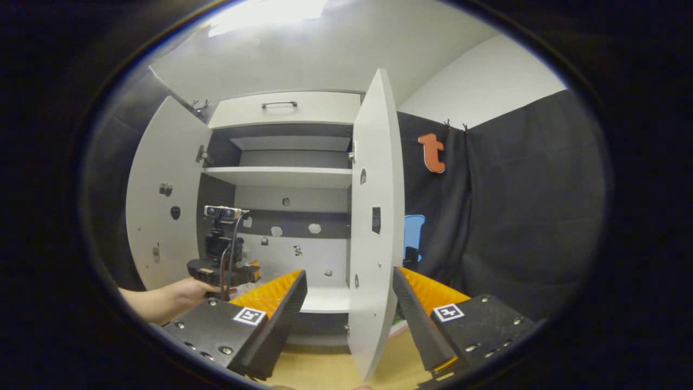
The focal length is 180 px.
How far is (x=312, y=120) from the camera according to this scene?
454 mm

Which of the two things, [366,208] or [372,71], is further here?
[372,71]

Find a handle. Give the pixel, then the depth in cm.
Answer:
(278, 104), 44.3 cm

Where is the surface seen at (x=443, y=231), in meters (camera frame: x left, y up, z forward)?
(-0.555, -0.212, 0.880)

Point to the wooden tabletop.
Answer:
[325,371]

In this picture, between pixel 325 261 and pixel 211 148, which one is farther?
pixel 325 261

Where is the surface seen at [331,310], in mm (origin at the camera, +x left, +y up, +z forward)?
(50, -401, 448)

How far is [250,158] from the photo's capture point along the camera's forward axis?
0.656 m

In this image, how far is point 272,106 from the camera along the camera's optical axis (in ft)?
1.440

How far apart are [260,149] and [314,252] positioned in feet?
1.814

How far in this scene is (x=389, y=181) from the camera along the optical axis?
20.1 cm

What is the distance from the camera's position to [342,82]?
174.4 centimetres

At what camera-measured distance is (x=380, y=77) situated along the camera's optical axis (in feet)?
0.724

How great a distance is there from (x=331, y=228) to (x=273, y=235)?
0.815ft

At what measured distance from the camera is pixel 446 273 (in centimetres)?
86.7

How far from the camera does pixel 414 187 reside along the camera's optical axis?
0.881 m

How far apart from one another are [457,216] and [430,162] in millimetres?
404

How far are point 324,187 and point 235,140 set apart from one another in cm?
41.7

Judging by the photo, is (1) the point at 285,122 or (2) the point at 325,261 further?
(2) the point at 325,261
